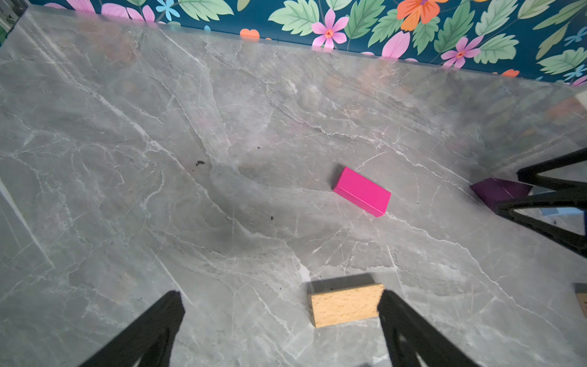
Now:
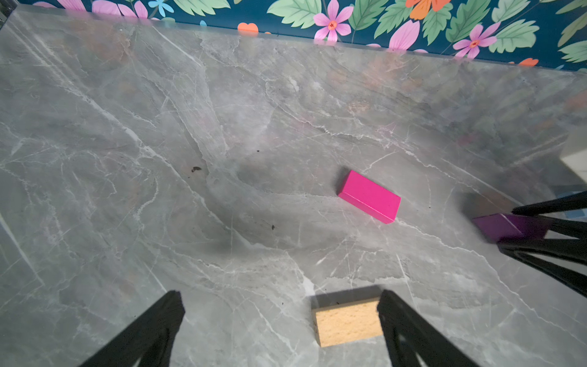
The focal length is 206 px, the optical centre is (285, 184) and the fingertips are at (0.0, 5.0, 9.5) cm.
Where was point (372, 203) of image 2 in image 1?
[365, 197]
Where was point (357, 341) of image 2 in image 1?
[349, 324]
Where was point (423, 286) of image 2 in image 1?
[411, 274]
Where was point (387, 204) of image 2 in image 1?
[378, 199]
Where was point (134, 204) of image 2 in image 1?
[141, 194]
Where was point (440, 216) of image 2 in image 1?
[427, 211]
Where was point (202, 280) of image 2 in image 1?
[205, 265]
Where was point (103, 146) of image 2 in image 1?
[112, 139]
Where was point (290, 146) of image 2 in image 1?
[289, 144]
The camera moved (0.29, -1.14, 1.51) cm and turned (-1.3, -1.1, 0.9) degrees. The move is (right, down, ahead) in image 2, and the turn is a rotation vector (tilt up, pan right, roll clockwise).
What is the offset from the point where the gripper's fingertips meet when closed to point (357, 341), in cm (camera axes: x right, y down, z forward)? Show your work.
Same point in image 1: (349, 324)
Lens distortion: small
Without the rotation = (349, 324) rotated by (1.3, 1.1, -0.9) degrees = (355, 317)
Shift in y = 317 − 341 = -24 px
Pixels from centre = 317 − 184 = 133 px
Depth = (focal length × move down − pixels from centre × move ahead) / shift = (206 × (-1.14) − 133 × 1.51) / (-24) = (-234.84 − 200.83) / (-24) = -435.67 / (-24) = 18.2 cm
Right of the camera ≈ 6.4 cm
Down from the camera ≈ 13.1 cm
From the fingertips = (right, down, depth) − fingertips = (6.4, 13.1, 18.2) − (0.0, 5.0, 9.5) = (6.4, 8.1, 8.7) cm
If I closed now, would that point be between the fingertips? no
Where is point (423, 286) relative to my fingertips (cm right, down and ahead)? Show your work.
Same point in image 1: (411, 274)
Lens distortion: small
Without the rotation = (411, 274) rotated by (1.3, 1.1, -0.9) degrees = (417, 268)
Shift in y = 268 − 286 = -18 px
Pixels from centre = 268 − 184 = 84 px
Depth = (focal length × move down − pixels from centre × move ahead) / shift = (206 × (-1.14) − 84 × 1.51) / (-18) = (-234.84 − 126.84) / (-18) = -361.68 / (-18) = 20.1 cm
Right of the camera ≈ 13.6 cm
Down from the camera ≈ 9.3 cm
From the fingertips = (right, down, depth) − fingertips = (13.6, 9.3, 20.1) − (0.0, 5.0, 9.5) = (13.6, 4.3, 10.6) cm
If I closed now, would that point be between the fingertips? no
